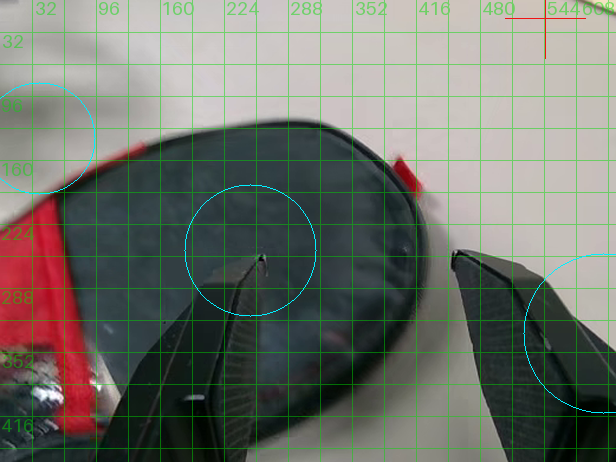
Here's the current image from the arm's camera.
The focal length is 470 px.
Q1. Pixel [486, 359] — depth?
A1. It's roughly 8.8 cm from the lens.

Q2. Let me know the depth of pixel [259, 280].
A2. 9.9 cm or so.

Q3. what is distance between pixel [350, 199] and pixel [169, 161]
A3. Best guess: 10.2 cm.

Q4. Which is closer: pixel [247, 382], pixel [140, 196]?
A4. Pixel [247, 382], by the look of it.

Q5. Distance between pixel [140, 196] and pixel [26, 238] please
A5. 5.9 cm

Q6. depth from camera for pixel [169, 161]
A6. 25.2 cm or so.

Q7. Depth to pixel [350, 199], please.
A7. Looks like 22.2 cm.

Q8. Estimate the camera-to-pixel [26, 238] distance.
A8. Around 23.3 cm.

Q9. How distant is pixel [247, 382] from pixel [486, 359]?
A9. About 4.5 cm apart.

